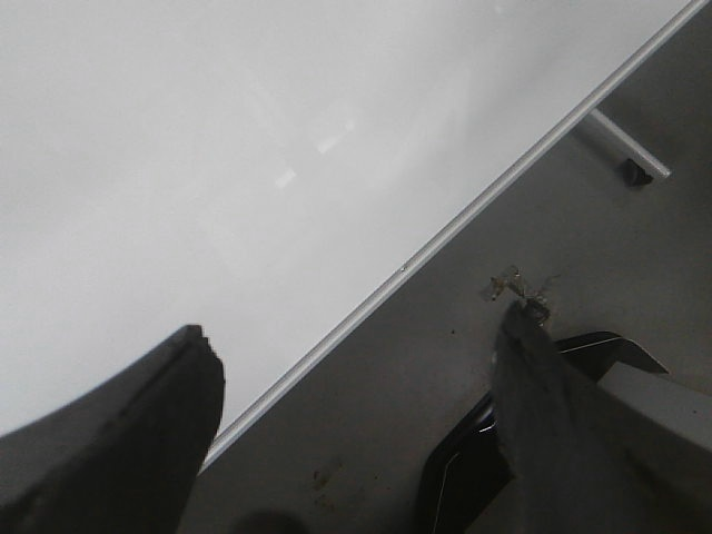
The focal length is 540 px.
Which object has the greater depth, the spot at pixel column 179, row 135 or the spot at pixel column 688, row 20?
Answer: the spot at pixel column 688, row 20
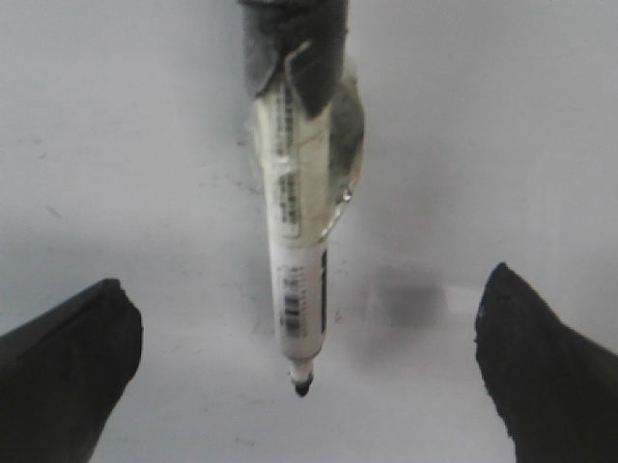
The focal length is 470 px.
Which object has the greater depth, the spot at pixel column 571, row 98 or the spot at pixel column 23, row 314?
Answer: the spot at pixel column 23, row 314
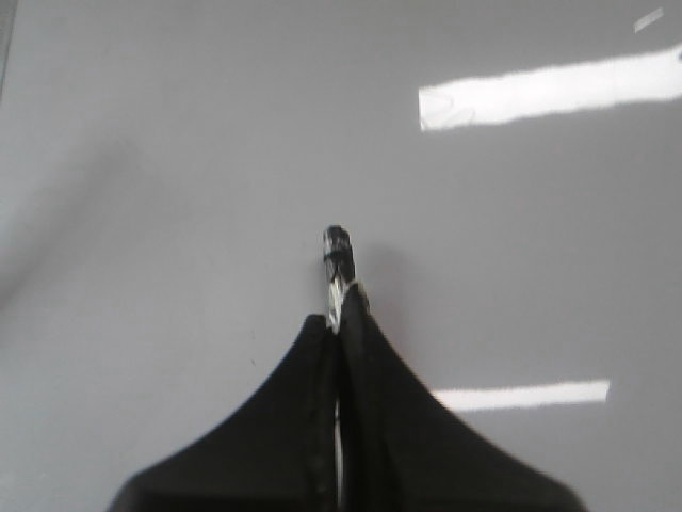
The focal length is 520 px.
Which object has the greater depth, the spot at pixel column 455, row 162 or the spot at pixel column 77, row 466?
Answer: the spot at pixel column 455, row 162
